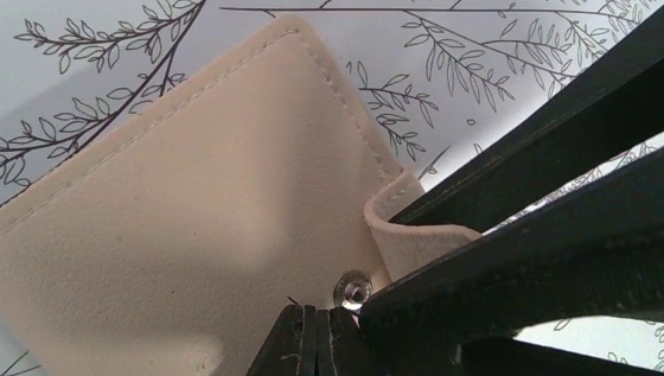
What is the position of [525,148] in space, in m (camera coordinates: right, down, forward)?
(0.032, -0.007, 0.085)

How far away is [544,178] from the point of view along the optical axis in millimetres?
88

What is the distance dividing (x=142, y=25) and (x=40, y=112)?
0.085 feet

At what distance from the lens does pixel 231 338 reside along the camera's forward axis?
0.299ft

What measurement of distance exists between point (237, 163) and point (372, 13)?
0.06 meters

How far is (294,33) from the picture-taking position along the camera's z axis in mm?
96

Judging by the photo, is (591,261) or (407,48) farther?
(407,48)

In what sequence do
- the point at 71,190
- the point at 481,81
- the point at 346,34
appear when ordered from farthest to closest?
the point at 481,81
the point at 346,34
the point at 71,190

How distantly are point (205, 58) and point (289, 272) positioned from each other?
0.157ft

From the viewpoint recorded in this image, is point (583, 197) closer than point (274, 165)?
Yes

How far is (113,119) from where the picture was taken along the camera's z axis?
0.10 meters

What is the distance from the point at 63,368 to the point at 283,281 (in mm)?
39

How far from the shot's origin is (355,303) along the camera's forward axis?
0.333ft

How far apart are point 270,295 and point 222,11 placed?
0.198 feet

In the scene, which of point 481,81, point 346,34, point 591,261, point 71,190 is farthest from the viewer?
point 481,81

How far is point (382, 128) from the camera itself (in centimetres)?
12.7

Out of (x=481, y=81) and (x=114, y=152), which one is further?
(x=481, y=81)

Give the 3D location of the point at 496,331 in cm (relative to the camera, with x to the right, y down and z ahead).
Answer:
(2.2, 1.9, 7.3)

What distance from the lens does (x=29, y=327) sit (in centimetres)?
8.2

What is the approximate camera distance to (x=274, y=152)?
0.09 m

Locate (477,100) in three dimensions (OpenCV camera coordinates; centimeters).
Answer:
(4.0, -2.4, 14.2)

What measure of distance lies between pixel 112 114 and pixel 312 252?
4.7cm

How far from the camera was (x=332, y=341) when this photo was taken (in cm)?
7.9
